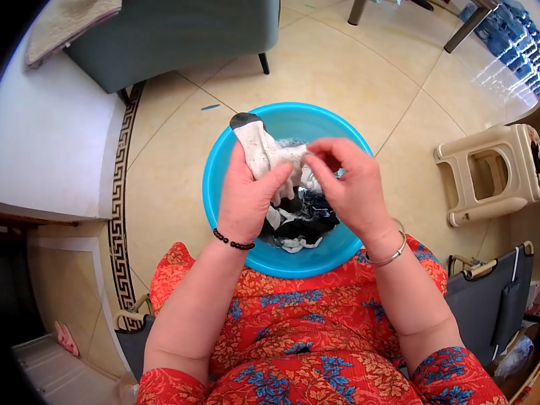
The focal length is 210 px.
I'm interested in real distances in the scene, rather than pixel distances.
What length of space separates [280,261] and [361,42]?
1192 mm

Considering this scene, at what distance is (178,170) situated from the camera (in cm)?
77.8

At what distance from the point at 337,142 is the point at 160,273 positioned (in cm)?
33.1

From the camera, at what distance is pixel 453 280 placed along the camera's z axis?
1.339 ft

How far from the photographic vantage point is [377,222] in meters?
0.202

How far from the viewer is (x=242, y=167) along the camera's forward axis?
0.248m

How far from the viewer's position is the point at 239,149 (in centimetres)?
24.9

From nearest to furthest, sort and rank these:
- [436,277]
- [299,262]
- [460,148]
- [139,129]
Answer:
1. [436,277]
2. [299,262]
3. [460,148]
4. [139,129]

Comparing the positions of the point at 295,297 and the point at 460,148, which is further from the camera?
the point at 460,148

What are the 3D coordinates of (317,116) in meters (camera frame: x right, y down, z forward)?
(0.095, -0.181, 0.404)

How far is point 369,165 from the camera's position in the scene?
0.194m

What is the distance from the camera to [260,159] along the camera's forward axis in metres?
0.255

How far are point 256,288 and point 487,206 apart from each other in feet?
3.077

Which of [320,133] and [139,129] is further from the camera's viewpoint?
[139,129]

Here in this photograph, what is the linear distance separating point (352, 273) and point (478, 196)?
879mm

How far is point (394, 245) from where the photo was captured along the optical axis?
20.7 cm

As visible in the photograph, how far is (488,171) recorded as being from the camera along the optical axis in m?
0.647

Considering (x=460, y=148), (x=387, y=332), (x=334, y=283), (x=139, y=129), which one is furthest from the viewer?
(x=139, y=129)

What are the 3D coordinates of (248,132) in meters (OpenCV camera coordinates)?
(-0.028, -0.087, 0.252)

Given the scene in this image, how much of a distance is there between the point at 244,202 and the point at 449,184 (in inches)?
36.98

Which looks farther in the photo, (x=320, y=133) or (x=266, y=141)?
(x=320, y=133)

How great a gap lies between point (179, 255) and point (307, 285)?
0.270 m

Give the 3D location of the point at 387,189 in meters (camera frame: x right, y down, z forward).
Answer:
(0.449, -0.053, 0.712)
